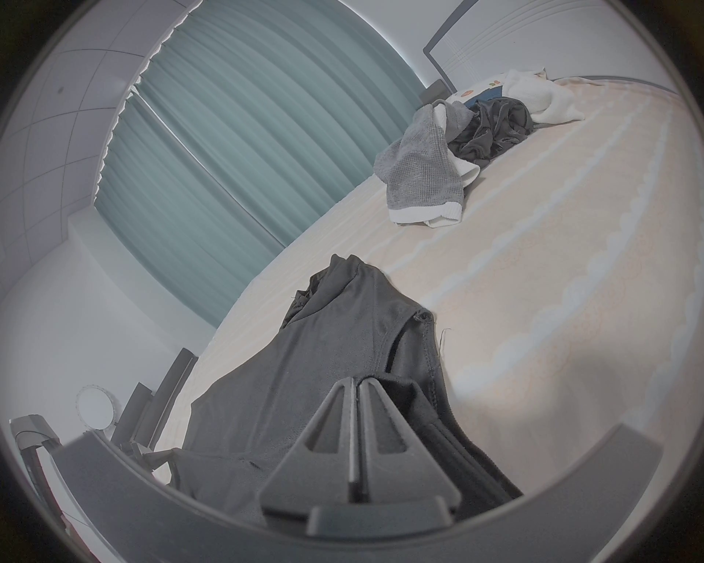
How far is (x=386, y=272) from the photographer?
0.757ft

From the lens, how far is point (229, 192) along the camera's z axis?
4.273 feet

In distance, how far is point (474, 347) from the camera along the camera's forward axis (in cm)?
10.4

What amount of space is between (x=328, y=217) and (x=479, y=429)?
3.187 ft

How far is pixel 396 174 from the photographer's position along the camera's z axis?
0.839 feet

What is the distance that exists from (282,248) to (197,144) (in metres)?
1.169

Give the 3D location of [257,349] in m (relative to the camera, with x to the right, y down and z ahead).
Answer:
(-0.185, 0.136, 0.340)

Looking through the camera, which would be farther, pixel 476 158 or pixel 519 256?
pixel 476 158

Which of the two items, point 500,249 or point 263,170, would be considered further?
point 263,170

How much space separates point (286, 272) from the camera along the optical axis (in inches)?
26.00

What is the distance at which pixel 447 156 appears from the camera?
20.2cm

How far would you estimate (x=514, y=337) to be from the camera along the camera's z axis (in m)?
0.089

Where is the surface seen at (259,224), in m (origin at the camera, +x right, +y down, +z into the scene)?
(-0.769, -0.470, 1.464)

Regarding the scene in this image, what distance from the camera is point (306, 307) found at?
27.2 cm

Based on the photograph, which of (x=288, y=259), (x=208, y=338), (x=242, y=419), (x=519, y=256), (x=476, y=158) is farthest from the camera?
(x=208, y=338)

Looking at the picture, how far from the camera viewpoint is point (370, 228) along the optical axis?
1.226 feet

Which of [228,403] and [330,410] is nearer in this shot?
[330,410]

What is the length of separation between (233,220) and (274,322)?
4.840ft

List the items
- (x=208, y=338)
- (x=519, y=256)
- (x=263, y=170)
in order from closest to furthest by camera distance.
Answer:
1. (x=519, y=256)
2. (x=263, y=170)
3. (x=208, y=338)

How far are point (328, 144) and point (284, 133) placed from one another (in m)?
0.330

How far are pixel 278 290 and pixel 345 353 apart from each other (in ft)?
1.424

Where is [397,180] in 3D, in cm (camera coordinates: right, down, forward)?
(6.9, -15.0, 26.1)

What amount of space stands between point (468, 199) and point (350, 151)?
4.240 feet
